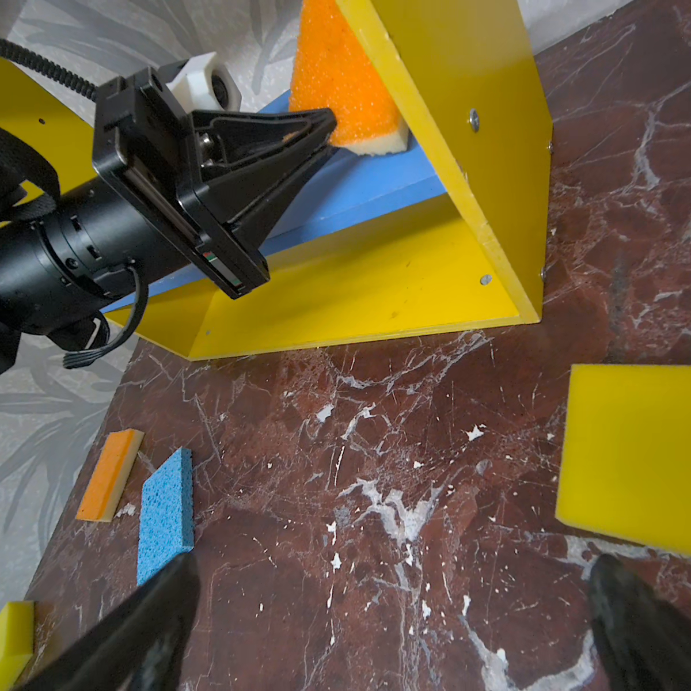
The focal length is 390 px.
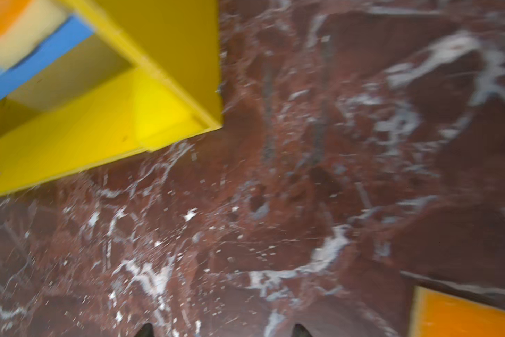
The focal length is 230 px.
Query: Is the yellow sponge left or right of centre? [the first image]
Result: Right
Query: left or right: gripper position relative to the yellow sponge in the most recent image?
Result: Right
